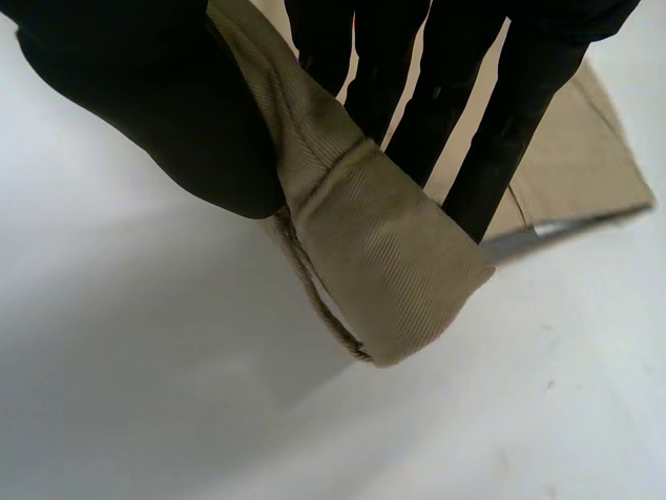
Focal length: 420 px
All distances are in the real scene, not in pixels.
range the spot at pixel (x=232, y=256) to the spot at pixel (x=485, y=477) = 16.9 centimetres
proximity winner the spot at pixel (x=133, y=445) vs the spot at pixel (x=408, y=457) = the spot at pixel (x=133, y=445)
measured depth of the spot at pixel (x=143, y=390) = 16.3 centimetres
estimated depth of the spot at pixel (x=485, y=477) = 21.0 centimetres
